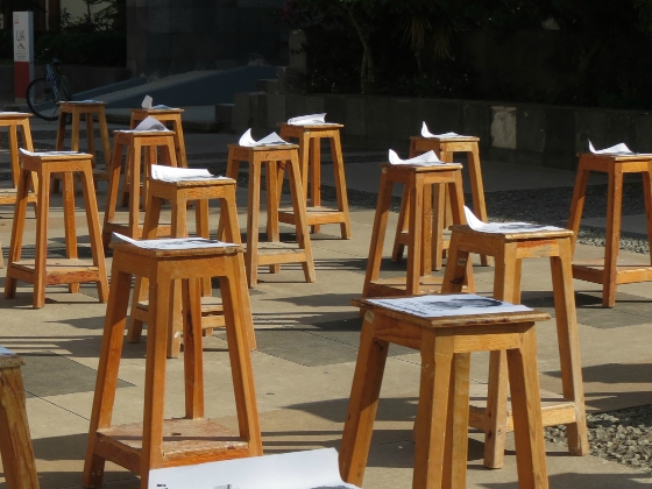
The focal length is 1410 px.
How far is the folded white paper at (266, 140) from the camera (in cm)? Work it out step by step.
Opposite edges: (237, 141), (286, 141)
Physical span ≈ 29.1 cm
Span in pixels = 286 − 237 = 49 px
Depth = focal length × physical span ÷ span in pixels = 1410 × 29.1 ÷ 49 = 837.4 cm
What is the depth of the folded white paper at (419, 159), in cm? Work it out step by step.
Opposite edges: (388, 160), (443, 161)
Physical span ≈ 29.5 cm
Span in pixels = √((443 − 388)² + (161 − 160)²) = 55 px
Depth = focal length × physical span ÷ span in pixels = 1410 × 29.5 ÷ 55 = 756.3 cm
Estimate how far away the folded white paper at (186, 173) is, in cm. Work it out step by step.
Opposite edges: (150, 171), (214, 176)
Physical span ≈ 29.6 cm
Span in pixels = √((214 − 150)² + (176 − 171)²) = 64 px
Depth = focal length × physical span ÷ span in pixels = 1410 × 29.6 ÷ 64 = 652.1 cm
